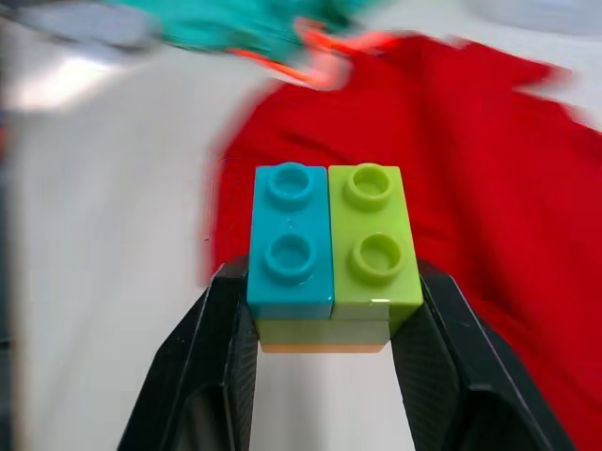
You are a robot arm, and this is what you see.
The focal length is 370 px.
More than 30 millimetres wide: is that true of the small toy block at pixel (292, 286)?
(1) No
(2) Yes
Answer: (1)
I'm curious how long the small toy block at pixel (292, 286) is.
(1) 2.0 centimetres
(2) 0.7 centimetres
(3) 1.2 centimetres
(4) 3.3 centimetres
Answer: (4)
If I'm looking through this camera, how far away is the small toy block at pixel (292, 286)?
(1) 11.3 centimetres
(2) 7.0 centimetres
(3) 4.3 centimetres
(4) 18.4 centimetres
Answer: (2)
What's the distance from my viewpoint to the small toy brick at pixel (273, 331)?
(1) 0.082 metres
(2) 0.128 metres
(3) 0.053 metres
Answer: (1)
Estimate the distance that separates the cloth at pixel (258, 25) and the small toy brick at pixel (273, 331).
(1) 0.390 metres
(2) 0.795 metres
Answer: (1)
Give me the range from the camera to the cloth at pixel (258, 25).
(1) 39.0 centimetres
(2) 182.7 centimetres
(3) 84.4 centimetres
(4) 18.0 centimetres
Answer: (1)
